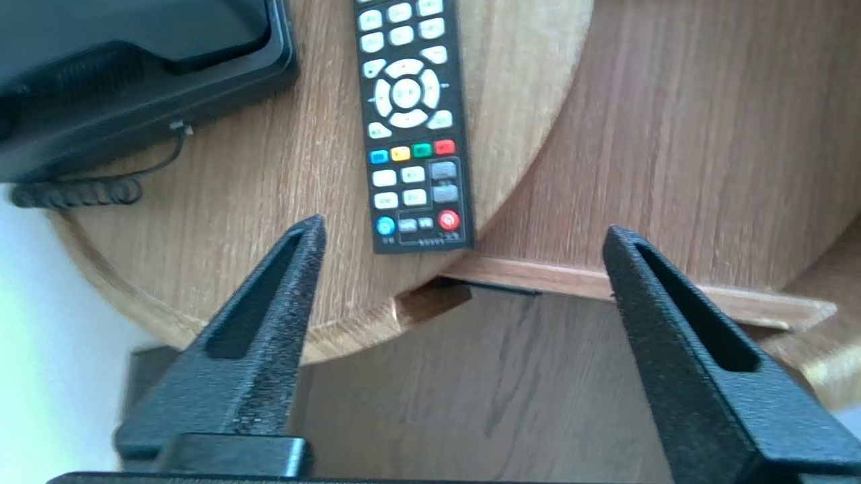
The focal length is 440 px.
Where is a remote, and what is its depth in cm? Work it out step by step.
Pixel: (411, 78)
Opposite edges: (363, 128), (464, 120)
Apparent size = sqrt((464 - 363)**2 + (128 - 120)**2) = 101 px
Real size ~ 4.8 cm
Depth = focal length * real size / apparent size = 440 * 4.8 / 101 = 20.9 cm
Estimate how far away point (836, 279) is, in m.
0.221
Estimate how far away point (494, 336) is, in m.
0.840
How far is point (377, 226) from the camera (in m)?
0.205
